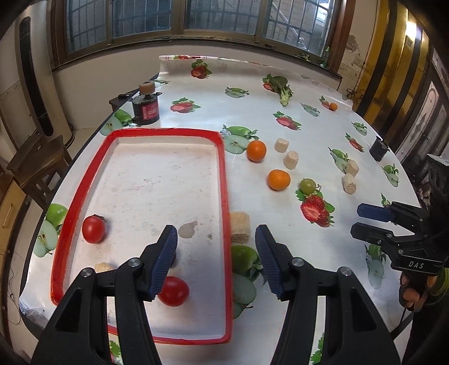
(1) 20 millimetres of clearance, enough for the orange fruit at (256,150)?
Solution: No.
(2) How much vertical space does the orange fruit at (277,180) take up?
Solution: 28 millimetres.
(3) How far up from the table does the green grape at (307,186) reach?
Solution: 21 millimetres.
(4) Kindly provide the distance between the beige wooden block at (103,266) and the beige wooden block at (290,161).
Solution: 317 millimetres.
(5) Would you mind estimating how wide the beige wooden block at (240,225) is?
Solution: 22 millimetres.
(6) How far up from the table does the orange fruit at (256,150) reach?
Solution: 33 millimetres.
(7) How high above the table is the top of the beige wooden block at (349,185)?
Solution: 24 millimetres.
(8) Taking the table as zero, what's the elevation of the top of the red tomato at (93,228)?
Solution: 33 millimetres.
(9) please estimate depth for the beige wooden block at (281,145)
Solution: 307 millimetres.
